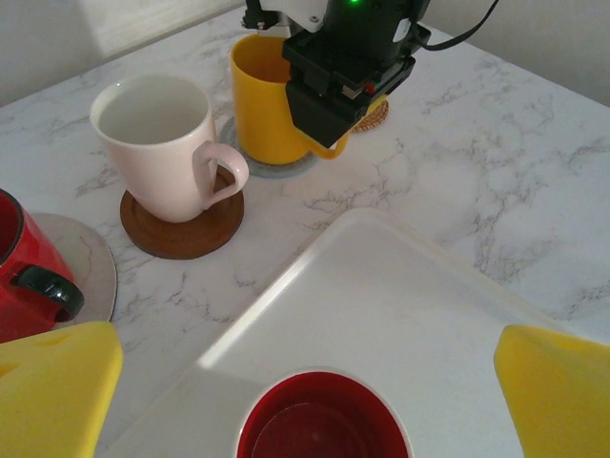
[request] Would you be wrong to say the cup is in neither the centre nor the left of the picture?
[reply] yes
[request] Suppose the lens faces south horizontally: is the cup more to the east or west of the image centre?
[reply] east
